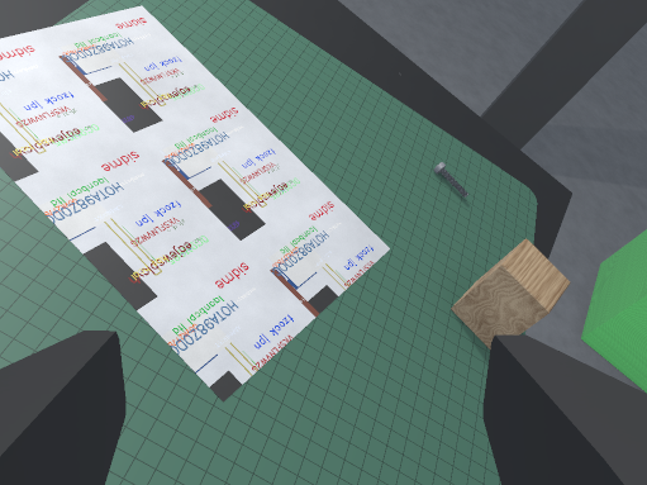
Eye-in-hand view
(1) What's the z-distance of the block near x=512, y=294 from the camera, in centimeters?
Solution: 50.0 centimeters
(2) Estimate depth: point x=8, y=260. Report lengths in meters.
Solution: 0.381 meters
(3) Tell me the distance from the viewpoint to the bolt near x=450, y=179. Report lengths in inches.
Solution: 25.1 inches
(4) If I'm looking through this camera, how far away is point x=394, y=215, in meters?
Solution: 0.575 meters
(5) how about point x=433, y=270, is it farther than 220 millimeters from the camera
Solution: yes
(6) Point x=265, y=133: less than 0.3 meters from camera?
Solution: no
